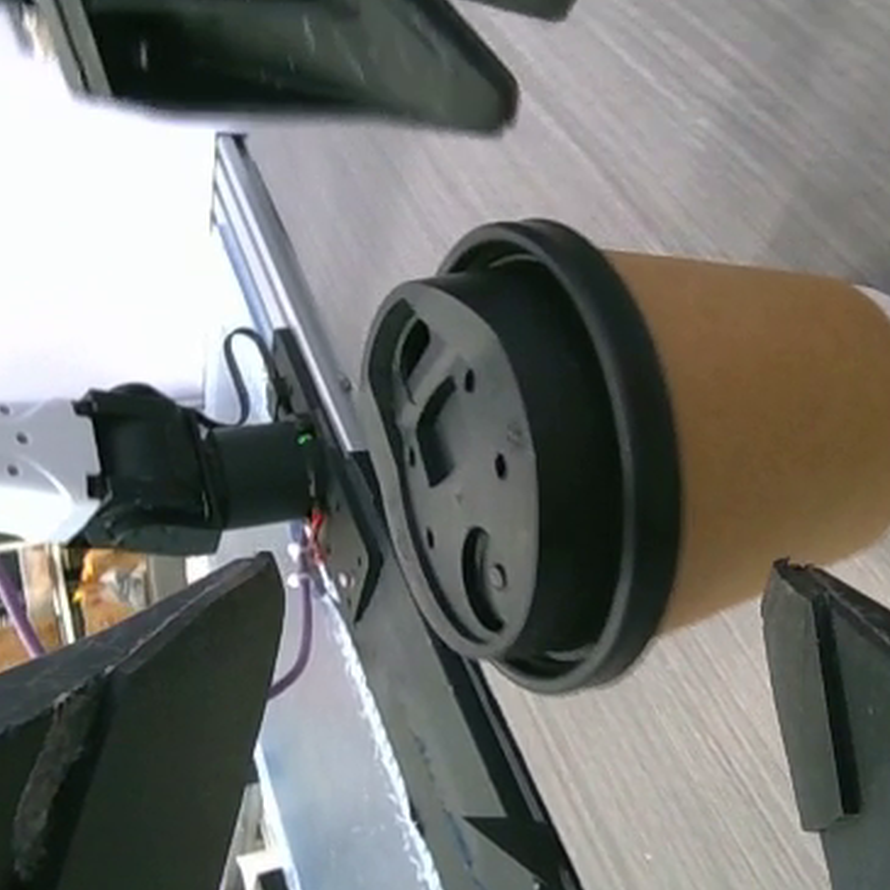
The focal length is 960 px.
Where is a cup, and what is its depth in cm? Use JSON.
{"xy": [615, 432], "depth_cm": 14.8}
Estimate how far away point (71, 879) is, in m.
0.086
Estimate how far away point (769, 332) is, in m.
0.166
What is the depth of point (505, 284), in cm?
16.0
